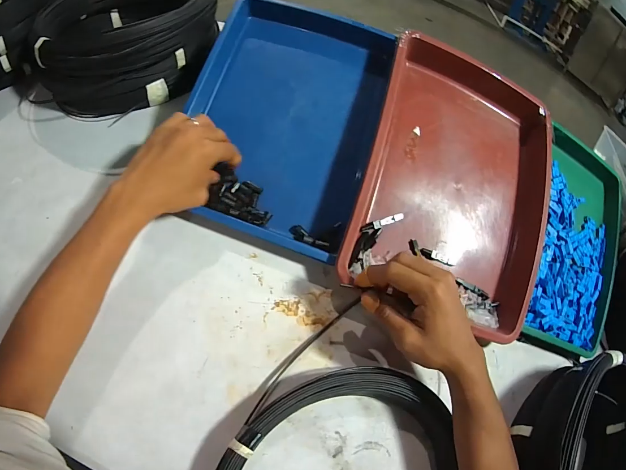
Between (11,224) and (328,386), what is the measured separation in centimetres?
41.8

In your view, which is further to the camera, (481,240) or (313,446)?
(481,240)

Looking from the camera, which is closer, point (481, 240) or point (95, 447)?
point (95, 447)

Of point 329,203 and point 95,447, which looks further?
point 329,203

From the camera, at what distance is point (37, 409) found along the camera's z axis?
19.5 centimetres

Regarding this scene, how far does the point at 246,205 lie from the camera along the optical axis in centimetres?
39.9

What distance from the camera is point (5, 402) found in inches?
6.76

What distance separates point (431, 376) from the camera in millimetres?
366

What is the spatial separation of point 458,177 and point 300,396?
333 millimetres

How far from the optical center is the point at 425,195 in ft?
1.405

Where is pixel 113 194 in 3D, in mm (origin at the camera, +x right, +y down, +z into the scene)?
(-177, -37, 274)

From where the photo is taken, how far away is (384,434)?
1.079 ft

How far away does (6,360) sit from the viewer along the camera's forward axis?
0.184m

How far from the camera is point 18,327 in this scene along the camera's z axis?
0.647 ft

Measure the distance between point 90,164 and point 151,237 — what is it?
14.6 cm

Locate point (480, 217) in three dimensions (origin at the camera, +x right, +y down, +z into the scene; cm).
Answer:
(23.1, -2.1, 43.6)

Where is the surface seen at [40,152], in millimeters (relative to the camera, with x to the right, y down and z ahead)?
(-384, -121, 376)

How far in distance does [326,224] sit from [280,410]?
213mm

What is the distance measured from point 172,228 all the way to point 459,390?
13.85 inches

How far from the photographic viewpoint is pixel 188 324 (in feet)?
1.096

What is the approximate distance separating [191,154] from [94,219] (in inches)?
4.31
